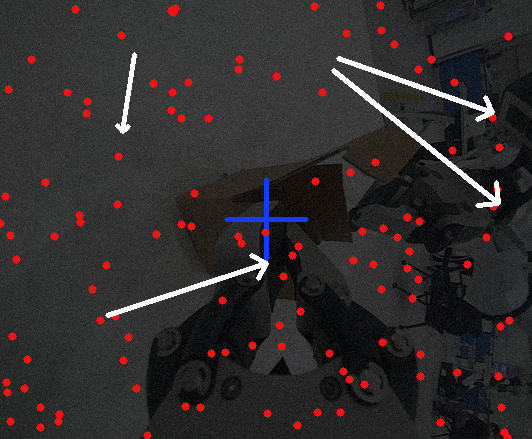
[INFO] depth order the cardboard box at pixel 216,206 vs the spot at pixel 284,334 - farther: spot at pixel 284,334
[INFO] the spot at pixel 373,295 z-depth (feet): 7.0
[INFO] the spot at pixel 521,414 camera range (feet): 12.3
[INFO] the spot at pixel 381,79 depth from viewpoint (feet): 8.3
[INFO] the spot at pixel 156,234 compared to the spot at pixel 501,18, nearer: spot at pixel 156,234
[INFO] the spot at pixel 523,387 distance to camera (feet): 12.5
